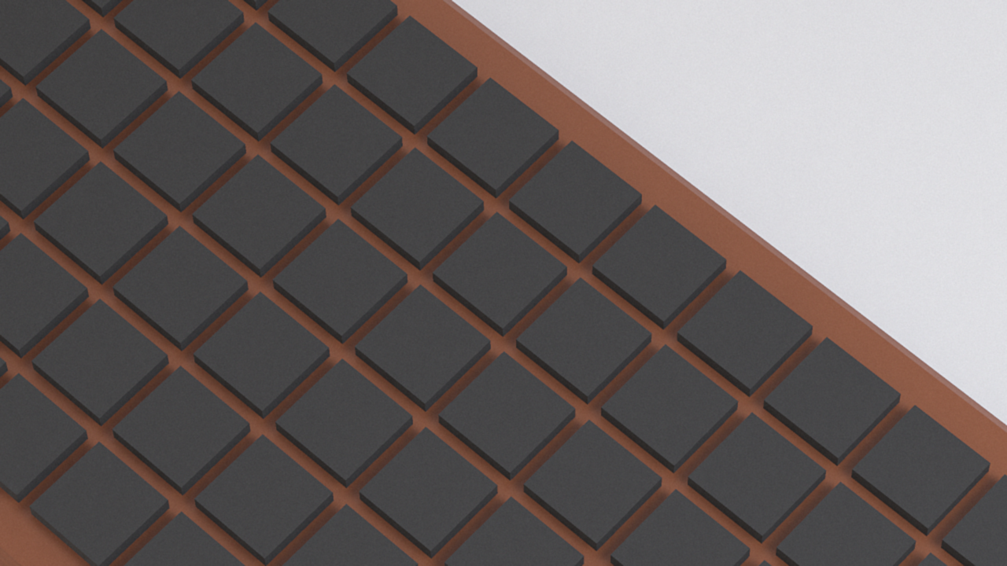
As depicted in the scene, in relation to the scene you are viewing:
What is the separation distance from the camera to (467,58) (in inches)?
27.59

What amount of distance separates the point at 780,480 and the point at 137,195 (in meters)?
0.121

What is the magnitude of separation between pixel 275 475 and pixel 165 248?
0.047 m

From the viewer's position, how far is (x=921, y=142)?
708 millimetres

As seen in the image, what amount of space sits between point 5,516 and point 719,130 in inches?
5.71

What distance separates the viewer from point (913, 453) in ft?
2.162

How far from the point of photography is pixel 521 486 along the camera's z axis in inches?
26.00

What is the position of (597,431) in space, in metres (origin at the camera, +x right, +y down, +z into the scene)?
(0.015, 0.024, 0.662)

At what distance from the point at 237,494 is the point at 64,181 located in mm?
69

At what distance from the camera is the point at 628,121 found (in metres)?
0.711

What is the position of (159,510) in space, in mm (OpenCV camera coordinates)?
(-56, 37, 656)

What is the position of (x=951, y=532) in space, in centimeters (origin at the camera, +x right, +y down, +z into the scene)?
(7.3, 4.0, 65.2)

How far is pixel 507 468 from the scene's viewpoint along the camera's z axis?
25.93 inches

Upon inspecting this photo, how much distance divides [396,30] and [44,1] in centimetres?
6.2

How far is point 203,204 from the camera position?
0.684 m

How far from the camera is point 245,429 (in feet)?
2.178

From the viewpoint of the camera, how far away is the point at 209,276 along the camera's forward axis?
2.221 feet
